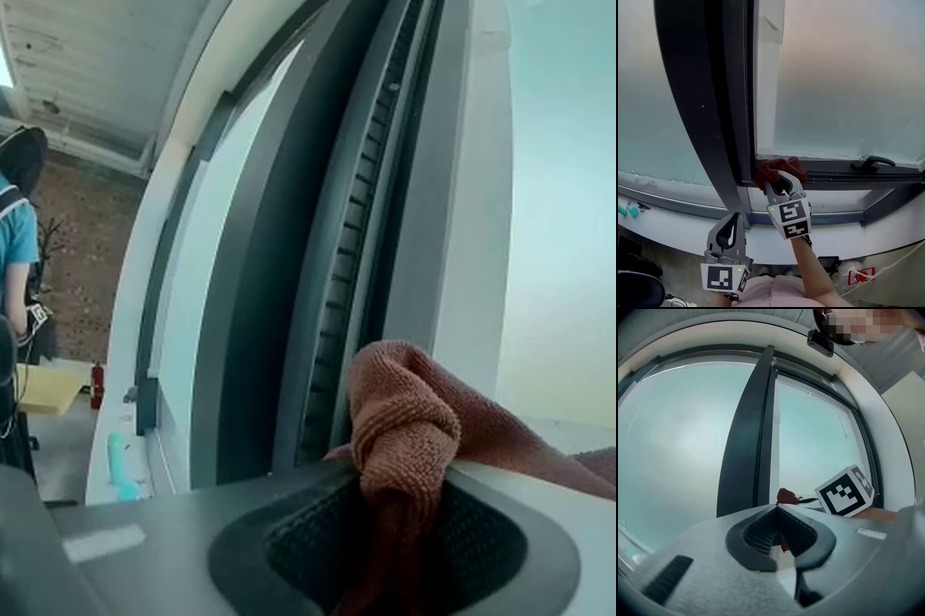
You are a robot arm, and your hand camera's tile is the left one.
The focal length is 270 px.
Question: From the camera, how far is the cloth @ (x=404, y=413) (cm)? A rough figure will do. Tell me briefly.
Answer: The distance between the lens and the cloth @ (x=404, y=413) is 8 centimeters.

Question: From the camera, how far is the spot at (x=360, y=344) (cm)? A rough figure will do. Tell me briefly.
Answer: The distance between the lens and the spot at (x=360, y=344) is 15 centimeters.

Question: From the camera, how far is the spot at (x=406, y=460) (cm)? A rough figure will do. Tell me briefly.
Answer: The distance between the lens and the spot at (x=406, y=460) is 7 centimeters.

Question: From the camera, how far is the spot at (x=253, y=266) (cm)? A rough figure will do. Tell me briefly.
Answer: The distance between the lens and the spot at (x=253, y=266) is 16 centimeters.

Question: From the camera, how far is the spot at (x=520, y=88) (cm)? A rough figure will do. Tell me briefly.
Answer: The distance between the lens and the spot at (x=520, y=88) is 14 centimeters.

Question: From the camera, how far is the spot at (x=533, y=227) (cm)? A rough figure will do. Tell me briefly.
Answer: The distance between the lens and the spot at (x=533, y=227) is 12 centimeters.

